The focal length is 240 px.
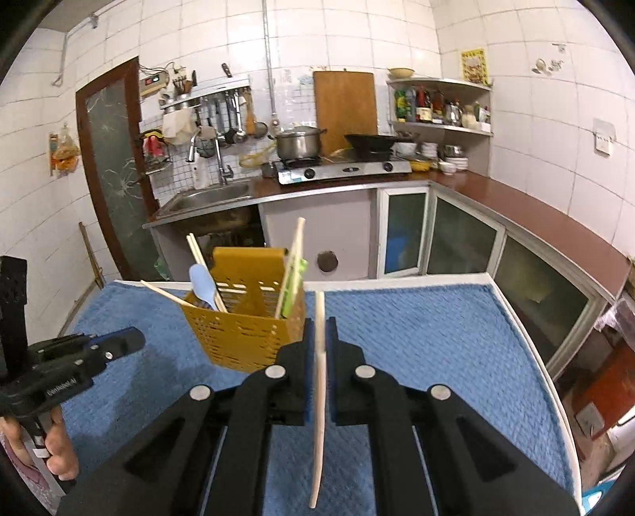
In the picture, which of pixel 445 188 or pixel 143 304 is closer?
pixel 143 304

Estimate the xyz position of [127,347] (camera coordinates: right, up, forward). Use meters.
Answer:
(-0.154, -0.070, 0.144)

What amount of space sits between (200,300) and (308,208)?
0.928 metres

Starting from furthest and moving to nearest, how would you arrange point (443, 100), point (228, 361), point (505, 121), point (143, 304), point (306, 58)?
point (443, 100)
point (306, 58)
point (505, 121)
point (143, 304)
point (228, 361)

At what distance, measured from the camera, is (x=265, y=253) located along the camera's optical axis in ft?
1.001

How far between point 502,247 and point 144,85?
2.192 meters

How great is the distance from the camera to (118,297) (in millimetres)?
488

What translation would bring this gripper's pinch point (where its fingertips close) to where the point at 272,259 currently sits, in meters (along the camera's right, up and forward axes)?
(-0.059, 0.038, 0.175)

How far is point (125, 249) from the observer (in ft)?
5.170

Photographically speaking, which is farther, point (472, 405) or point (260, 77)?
point (260, 77)

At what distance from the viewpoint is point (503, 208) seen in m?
0.807

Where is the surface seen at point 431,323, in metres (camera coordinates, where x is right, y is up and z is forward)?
(0.197, -0.110, 0.384)

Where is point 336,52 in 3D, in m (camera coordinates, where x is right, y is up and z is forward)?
(0.123, 1.393, 1.195)

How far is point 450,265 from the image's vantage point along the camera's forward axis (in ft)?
3.917

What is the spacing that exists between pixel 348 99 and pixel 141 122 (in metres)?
1.431

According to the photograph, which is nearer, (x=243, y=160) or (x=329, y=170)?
(x=329, y=170)

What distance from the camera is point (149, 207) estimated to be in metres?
1.445

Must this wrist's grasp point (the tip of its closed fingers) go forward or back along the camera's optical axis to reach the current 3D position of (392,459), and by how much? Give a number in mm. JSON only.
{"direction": "back", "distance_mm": 92}

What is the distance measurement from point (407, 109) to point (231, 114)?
116.6 centimetres

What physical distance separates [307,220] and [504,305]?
981 millimetres

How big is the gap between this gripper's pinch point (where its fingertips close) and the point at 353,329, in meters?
0.281

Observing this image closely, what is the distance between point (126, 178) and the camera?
131.1cm

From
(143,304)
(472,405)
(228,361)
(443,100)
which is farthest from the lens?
(443,100)

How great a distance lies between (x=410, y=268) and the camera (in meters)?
1.487

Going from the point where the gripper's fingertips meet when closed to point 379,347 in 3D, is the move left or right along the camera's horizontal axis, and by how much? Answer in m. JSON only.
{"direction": "right", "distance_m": 0.094}

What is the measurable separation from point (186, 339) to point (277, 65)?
1.603 metres

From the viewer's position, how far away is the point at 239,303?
1.152ft
